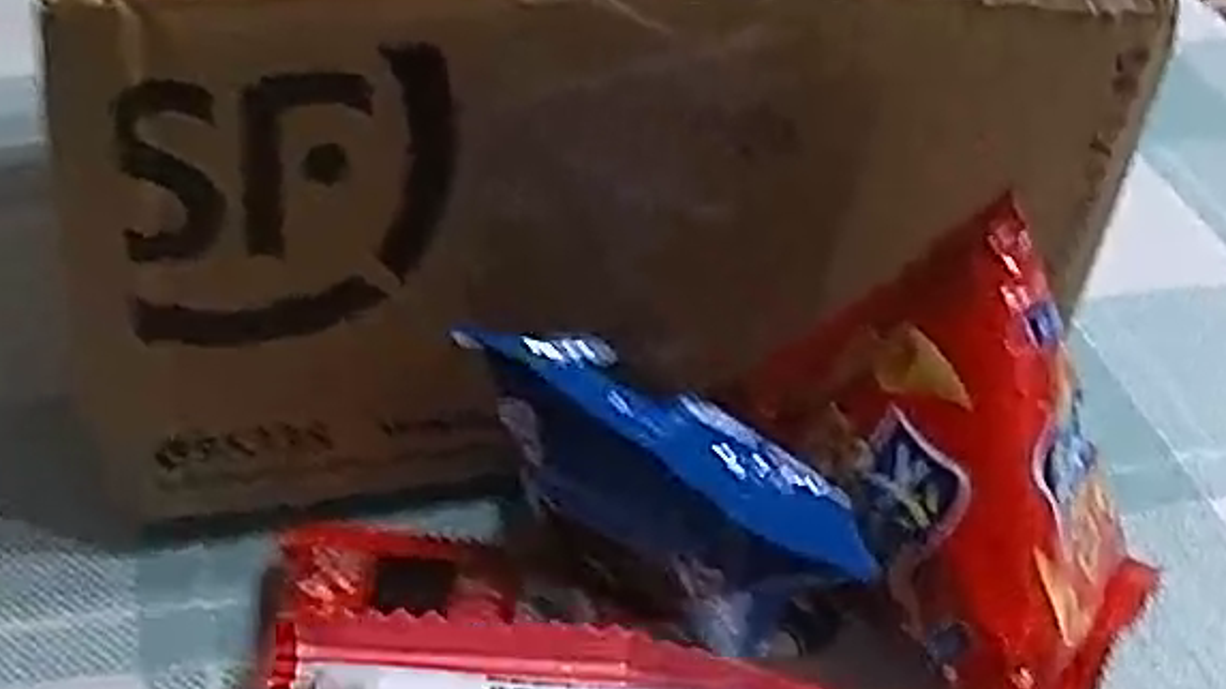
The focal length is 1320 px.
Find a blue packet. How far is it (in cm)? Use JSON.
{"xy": [741, 531], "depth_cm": 19.1}
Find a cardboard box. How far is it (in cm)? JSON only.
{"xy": [313, 155], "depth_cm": 19.1}
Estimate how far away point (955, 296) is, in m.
0.210
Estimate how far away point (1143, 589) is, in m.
0.233
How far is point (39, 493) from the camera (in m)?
0.243
